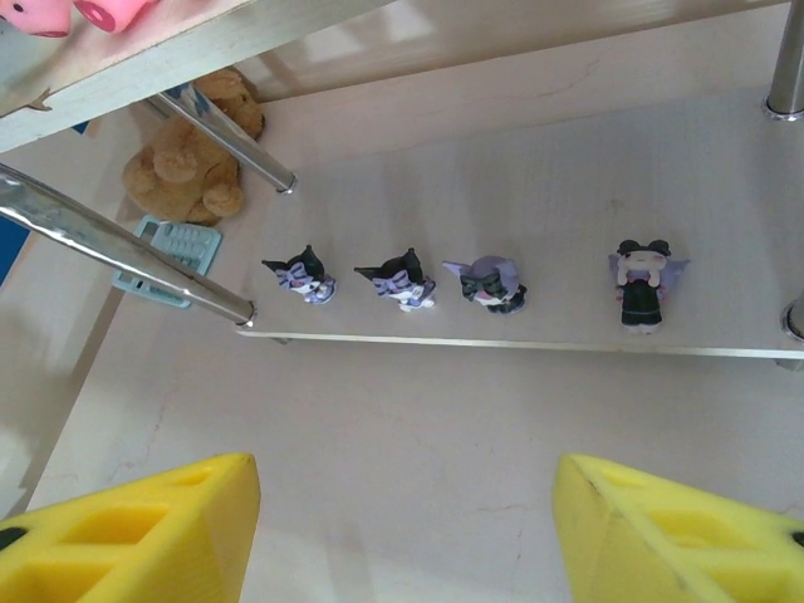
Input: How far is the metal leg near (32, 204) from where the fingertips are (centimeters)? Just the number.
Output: 36.8
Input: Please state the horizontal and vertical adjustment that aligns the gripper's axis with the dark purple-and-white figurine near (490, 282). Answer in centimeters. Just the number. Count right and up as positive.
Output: 5.7, -6.5
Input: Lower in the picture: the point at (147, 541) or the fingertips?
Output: the point at (147, 541)
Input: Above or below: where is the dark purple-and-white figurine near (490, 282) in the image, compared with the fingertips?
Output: above
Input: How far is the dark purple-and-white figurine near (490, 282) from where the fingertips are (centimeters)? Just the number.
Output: 24.9
